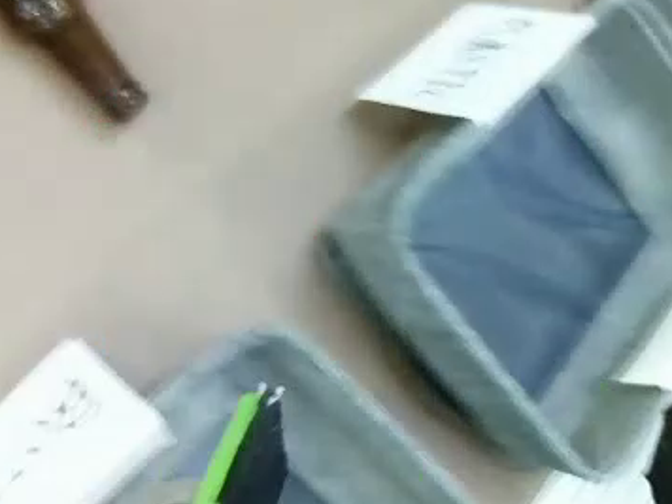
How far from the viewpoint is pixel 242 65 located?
43.5cm

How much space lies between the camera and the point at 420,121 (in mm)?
474

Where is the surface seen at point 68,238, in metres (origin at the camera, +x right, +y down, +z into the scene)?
(-0.154, -0.007, 0.373)

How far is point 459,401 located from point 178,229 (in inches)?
7.66

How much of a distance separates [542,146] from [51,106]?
34.8cm

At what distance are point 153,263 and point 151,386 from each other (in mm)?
70

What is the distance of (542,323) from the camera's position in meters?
0.471

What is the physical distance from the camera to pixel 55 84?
1.272 ft

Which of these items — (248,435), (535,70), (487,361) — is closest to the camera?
(248,435)

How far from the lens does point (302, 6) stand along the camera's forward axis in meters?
0.460

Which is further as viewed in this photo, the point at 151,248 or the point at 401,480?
the point at 151,248

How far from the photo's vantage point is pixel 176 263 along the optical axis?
0.394 meters

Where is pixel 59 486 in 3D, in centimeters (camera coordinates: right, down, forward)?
(-12.1, 10.0, 26.8)

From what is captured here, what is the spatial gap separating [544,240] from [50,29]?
363mm

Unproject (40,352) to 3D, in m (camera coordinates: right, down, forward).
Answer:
(-0.165, 0.055, 0.354)

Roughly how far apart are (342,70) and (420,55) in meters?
0.055

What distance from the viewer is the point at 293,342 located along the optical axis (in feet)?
1.025

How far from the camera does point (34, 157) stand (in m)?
0.375

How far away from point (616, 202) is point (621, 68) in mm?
110

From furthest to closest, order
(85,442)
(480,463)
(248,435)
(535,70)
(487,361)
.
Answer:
(480,463) → (535,70) → (487,361) → (85,442) → (248,435)

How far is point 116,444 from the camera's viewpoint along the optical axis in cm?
27.8

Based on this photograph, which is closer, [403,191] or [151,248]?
[403,191]

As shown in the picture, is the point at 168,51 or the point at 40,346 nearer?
the point at 40,346
